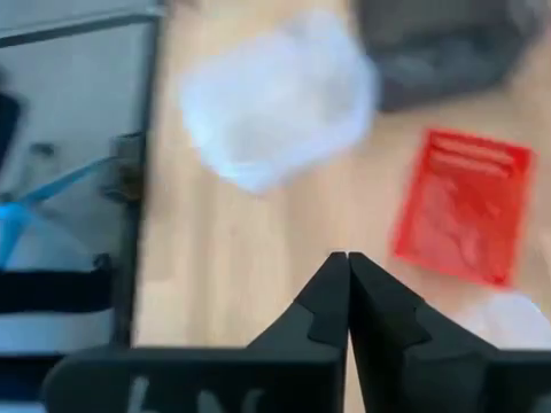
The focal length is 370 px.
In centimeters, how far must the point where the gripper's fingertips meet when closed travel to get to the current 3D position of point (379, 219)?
33.6

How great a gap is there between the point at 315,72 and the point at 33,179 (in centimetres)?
163.7

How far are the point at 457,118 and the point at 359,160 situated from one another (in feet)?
0.437

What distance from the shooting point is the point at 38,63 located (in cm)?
203.7

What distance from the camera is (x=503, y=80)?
1.406 feet

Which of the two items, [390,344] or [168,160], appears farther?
[168,160]

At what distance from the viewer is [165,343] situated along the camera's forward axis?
442mm

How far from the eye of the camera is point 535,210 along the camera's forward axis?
0.383m

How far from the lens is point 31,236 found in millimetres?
1602

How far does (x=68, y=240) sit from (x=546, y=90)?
1.631 m

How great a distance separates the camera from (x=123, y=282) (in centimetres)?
48.4

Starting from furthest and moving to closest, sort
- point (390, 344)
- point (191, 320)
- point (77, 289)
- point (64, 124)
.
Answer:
point (64, 124) > point (77, 289) > point (191, 320) > point (390, 344)

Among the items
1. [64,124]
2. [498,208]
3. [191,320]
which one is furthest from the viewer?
[64,124]

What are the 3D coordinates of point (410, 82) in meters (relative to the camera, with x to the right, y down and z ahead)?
(0.155, -0.143, 0.412)

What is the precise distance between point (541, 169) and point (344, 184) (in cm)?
22.6

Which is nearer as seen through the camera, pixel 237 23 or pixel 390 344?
pixel 390 344

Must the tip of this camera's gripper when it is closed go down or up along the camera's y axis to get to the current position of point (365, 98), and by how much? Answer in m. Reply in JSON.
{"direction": "up", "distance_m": 0.151}

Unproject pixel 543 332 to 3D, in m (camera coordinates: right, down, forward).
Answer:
(0.267, 0.125, 0.344)

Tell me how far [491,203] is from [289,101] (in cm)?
29.2

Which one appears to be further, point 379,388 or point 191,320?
point 191,320

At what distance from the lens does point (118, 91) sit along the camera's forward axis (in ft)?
5.943

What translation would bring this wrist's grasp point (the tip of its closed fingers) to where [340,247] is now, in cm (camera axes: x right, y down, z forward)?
(5.5, 2.9, 32.1)

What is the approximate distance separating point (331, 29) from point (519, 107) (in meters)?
0.284

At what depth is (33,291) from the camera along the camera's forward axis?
1028 millimetres

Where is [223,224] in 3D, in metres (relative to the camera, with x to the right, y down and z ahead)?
(-0.064, 0.022, 0.479)

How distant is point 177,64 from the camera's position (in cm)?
59.8

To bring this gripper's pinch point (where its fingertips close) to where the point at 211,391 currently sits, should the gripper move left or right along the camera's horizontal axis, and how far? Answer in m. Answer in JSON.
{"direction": "left", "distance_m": 0.027}
